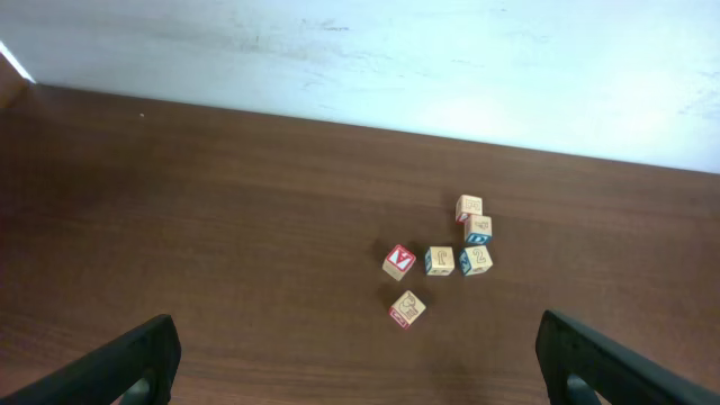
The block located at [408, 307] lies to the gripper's right.
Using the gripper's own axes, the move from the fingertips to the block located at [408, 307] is 5.8 cm to the right, 23.5 cm down and 27.0 cm forward.
